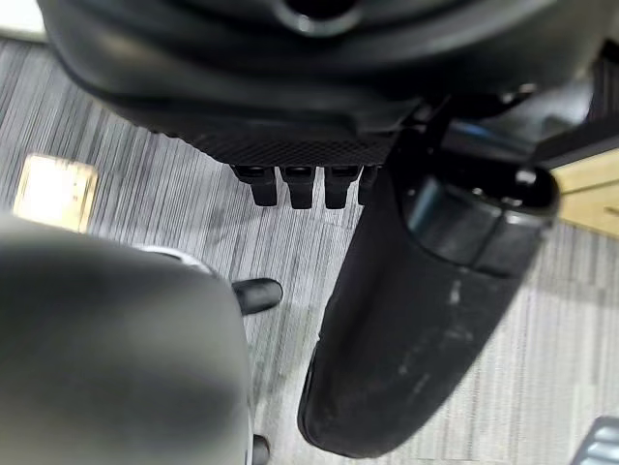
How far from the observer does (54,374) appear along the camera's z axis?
0.079 meters

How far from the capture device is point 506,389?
74.3 cm

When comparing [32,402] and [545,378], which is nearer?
[32,402]

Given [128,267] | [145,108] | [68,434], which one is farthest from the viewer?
[128,267]

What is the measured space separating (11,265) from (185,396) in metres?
0.069

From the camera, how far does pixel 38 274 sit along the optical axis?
0.295 feet

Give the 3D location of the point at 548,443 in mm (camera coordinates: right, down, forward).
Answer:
(594, 517, 769)

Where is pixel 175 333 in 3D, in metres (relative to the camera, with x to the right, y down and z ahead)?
(-0.058, 0.034, 0.113)

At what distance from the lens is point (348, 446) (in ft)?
0.282

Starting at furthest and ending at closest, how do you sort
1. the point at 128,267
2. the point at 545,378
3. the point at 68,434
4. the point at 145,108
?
the point at 545,378, the point at 128,267, the point at 68,434, the point at 145,108

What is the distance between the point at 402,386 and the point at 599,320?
111.6cm

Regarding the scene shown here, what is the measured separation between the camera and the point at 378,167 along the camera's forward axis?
0.384 feet

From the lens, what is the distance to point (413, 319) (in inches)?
2.20

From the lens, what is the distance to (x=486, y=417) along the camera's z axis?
72.4 cm

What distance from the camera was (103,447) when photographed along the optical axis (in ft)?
0.264

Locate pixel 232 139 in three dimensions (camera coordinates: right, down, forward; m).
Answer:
(-0.023, -0.027, 0.074)

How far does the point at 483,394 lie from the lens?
28.53 inches

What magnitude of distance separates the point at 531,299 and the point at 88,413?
936 millimetres

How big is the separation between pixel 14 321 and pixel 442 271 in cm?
11.0

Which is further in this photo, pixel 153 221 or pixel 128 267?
pixel 153 221

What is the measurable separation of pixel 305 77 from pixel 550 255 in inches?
38.70

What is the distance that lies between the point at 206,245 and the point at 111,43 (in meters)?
0.585

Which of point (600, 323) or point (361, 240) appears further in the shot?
point (600, 323)
